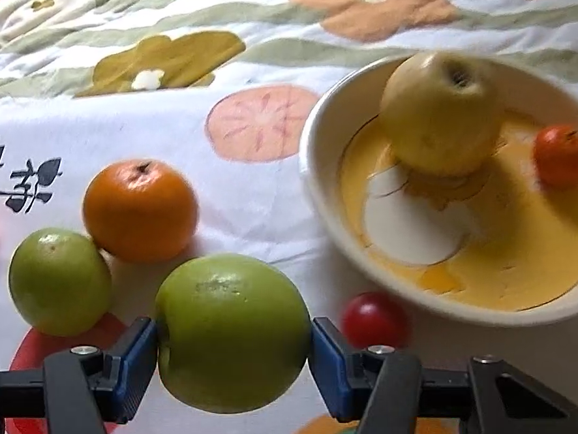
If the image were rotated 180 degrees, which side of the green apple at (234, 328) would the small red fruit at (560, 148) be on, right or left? Left
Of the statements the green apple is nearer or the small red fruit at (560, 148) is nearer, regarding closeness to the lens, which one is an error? The small red fruit is nearer
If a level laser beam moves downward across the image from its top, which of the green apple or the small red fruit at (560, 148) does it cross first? The small red fruit
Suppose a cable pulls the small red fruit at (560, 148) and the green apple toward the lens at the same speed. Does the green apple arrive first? Yes
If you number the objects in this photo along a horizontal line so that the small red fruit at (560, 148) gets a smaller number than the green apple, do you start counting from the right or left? Right
